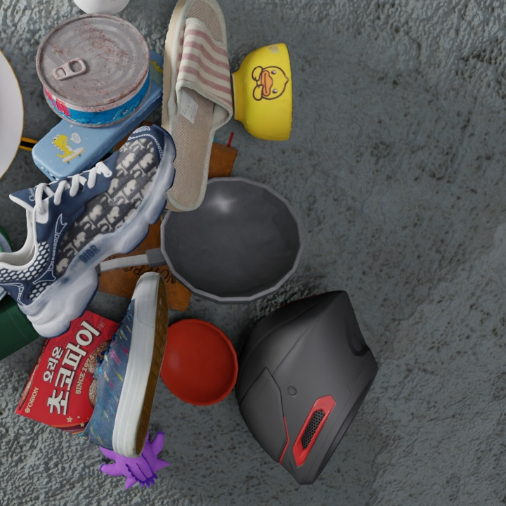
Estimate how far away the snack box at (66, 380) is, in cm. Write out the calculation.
Edge pixels: (91, 311), (49, 426)
Actual span ≈ 16.1 cm
Apparent span = sqrt((91 - 49)^2 + (426 - 311)^2) = 122 px
Focal length ≈ 640 px
Depth = focal length * actual span / apparent span = 640 * 16.1 / 122 = 84.5 cm
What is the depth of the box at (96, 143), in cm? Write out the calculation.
Edge pixels: (34, 163), (163, 63)
Actual span ≈ 19.4 cm
Apparent span = sqrt((163 - 34)^2 + (163 - 63)^2) = 163 px
Depth = focal length * actual span / apparent span = 640 * 19.4 / 163 = 76.2 cm
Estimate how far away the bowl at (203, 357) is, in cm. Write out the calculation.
Edge pixels: (198, 319), (198, 405)
Actual span ≈ 12.0 cm
Apparent span = 405 - 319 = 86 px
Depth = focal length * actual span / apparent span = 640 * 12.0 / 86 = 89.3 cm
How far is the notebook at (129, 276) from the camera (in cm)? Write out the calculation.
Edge pixels: (230, 143), (175, 311)
Actual span ≈ 23.5 cm
Apparent span = sqrt((230 - 175)^2 + (311 - 143)^2) = 177 px
Depth = focal length * actual span / apparent span = 640 * 23.5 / 177 = 85.0 cm
